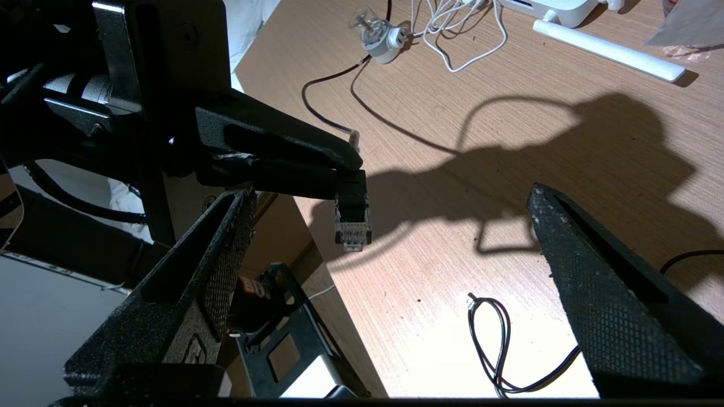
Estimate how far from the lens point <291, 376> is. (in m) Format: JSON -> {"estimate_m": 0.507}
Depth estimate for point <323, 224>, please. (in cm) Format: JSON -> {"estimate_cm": 57.0}
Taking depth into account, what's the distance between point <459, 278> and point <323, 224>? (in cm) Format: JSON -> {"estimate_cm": 24.0}
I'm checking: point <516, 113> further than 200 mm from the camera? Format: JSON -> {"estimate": true}
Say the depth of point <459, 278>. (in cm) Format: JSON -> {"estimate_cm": 40.7}
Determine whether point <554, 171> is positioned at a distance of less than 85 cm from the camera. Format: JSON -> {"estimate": true}
